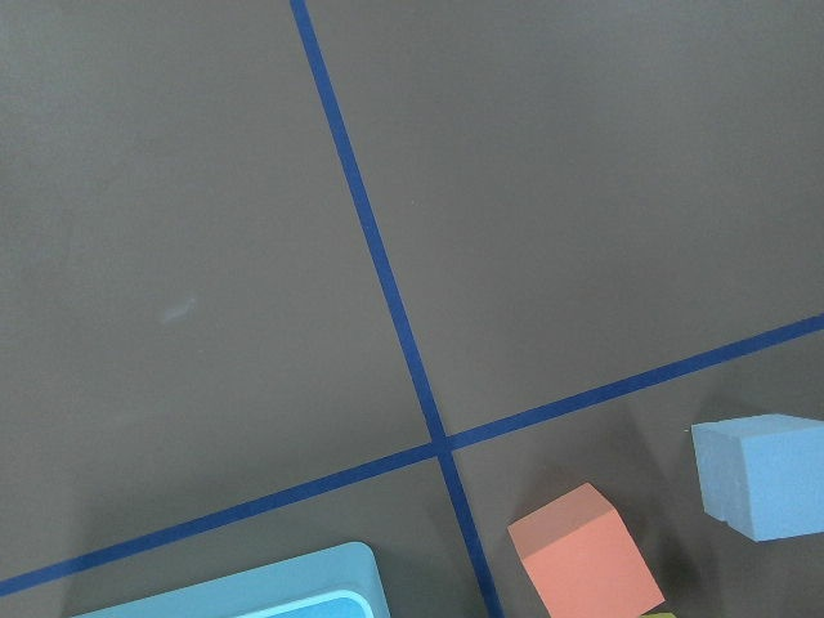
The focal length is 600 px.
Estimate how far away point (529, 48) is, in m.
0.40
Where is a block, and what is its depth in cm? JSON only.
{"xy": [582, 560], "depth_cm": 33.4}
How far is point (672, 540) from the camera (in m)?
0.40
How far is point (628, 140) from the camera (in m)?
0.40
